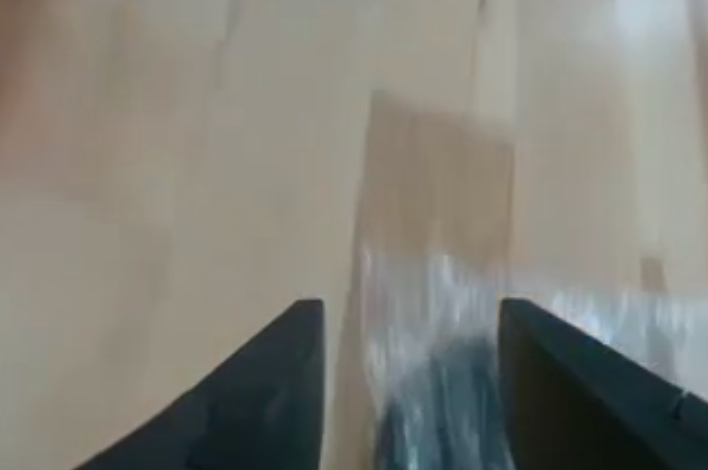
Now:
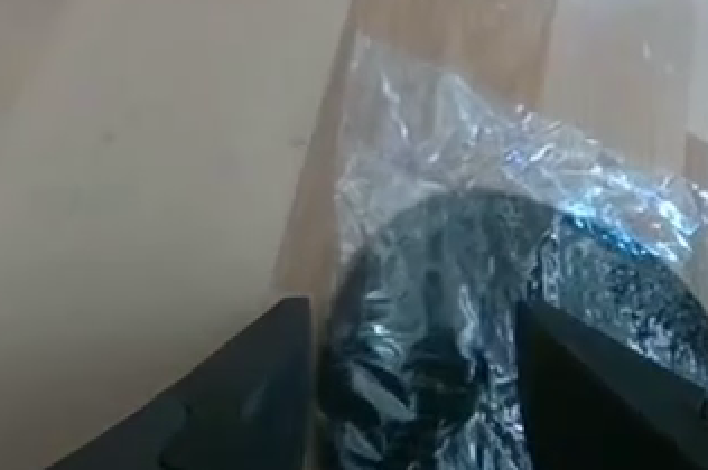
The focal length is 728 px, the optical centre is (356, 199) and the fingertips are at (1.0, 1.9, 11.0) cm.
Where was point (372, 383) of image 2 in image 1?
out of view
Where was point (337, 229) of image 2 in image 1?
[370, 395]
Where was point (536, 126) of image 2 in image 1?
[510, 280]
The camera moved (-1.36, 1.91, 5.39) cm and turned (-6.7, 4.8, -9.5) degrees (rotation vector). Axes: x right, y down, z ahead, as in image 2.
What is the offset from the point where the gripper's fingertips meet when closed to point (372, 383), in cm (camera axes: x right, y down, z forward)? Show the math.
Same point in image 1: out of view, so can't triangulate
Depth ≈ 11.2 cm
Right of the camera = (x − centre x) × depth ÷ focal length = (372 − 356) × 11.2 ÷ 728 = 0.2 cm
Down from the camera = (y − centre y) × depth ÷ focal length = (383 − 199) × 11.2 ÷ 728 = 2.8 cm
From the fingertips = (right, down, depth) − fingertips = (0.2, 2.8, 11.2) − (1.0, 1.9, 11.0) = (-0.8, 0.9, 0.2) cm
Between the fingers? yes
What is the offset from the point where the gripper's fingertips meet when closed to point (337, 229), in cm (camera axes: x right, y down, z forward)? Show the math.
Same point in image 1: (370, 395)
Lens distortion: small
With the camera's turn undone = (370, 395) rotated by (6.7, -4.8, 9.5) degrees = (285, 302)
Disparity in y = 302 − 229 = 73 px
Pixels from centre = 302 − 199 = 103 px
Depth = (focal length × move down − pixels from centre × move ahead) ÷ disparity = (728 × 1.91 − 103 × 5.39) ÷ 73 = (1390.48 − 555.17) ÷ 73 = 835.31 ÷ 73 = 11.4 cm
Right of the camera = (x − centre x) × depth ÷ focal length = (337 − 356) × 11.4 ÷ 728 = -0.3 cm
Down from the camera = (y − centre y) × depth ÷ focal length = (229 − 199) × 11.4 ÷ 728 = 0.5 cm
From the fingertips = (right, down, depth) − fingertips = (-0.3, 0.5, 11.4) − (1.0, 1.9, 11.0) = (-1.3, -1.4, 0.4) cm
Between the fingers? maybe
